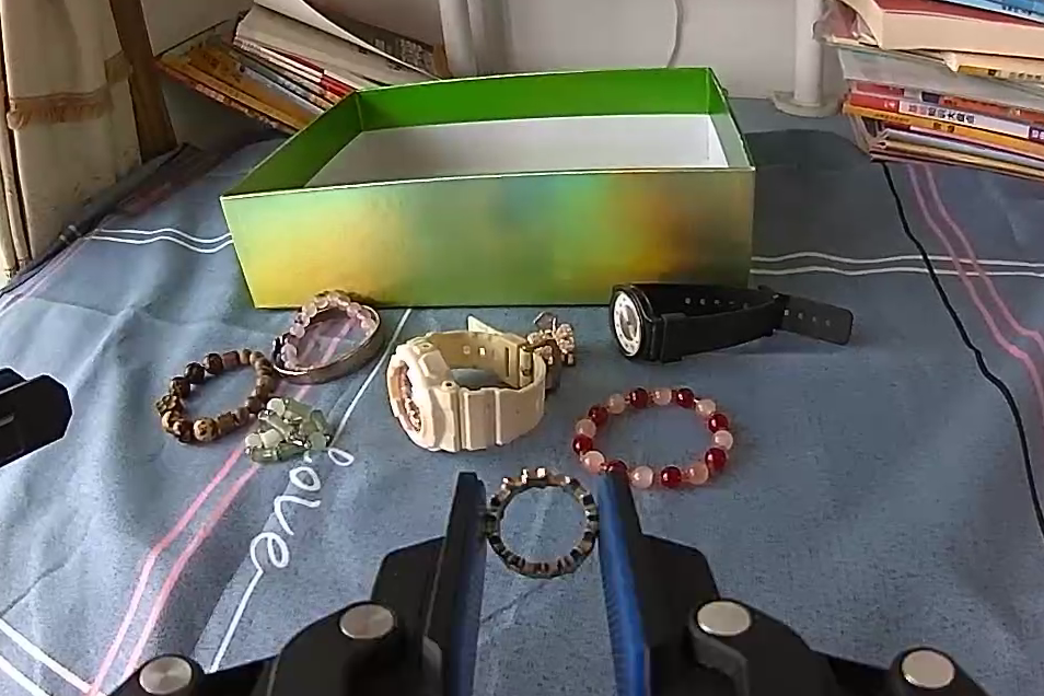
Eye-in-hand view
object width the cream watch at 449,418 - 6.4cm.
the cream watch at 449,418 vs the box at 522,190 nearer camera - The cream watch.
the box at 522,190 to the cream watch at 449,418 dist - 11.7cm.
